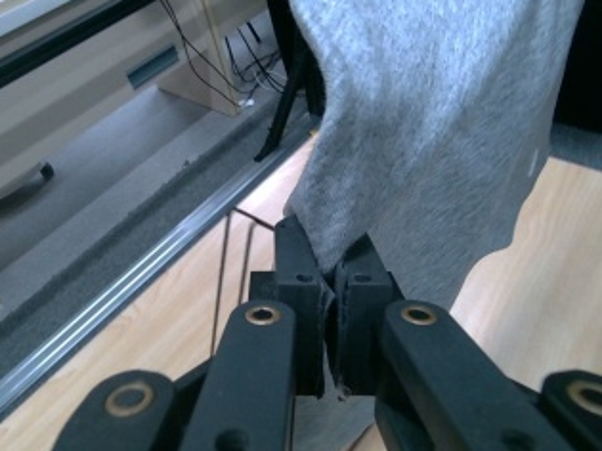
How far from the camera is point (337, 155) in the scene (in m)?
0.089

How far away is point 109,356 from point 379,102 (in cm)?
48.0

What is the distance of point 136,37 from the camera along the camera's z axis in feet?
4.314

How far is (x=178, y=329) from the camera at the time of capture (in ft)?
1.560

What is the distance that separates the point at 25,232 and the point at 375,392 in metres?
1.757

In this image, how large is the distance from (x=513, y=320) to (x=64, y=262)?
1.392 metres

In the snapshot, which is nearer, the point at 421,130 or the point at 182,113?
the point at 421,130

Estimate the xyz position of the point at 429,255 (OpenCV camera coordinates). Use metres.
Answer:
(0.046, 0.011, 0.152)

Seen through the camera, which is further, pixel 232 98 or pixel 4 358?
pixel 232 98

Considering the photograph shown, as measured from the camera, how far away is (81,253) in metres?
1.382

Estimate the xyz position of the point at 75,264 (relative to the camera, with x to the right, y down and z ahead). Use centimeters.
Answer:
(-76.7, 13.3, 135.6)

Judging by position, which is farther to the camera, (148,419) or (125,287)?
(125,287)

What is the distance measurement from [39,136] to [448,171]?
54.67 inches

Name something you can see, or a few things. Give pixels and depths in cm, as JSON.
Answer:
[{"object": "folded fabric", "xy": [430, 119], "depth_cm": 9.8}]

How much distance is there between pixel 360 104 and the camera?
0.085 m

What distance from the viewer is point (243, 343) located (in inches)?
2.53

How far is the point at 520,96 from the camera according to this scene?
0.432 ft

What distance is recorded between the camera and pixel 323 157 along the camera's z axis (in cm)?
8.8
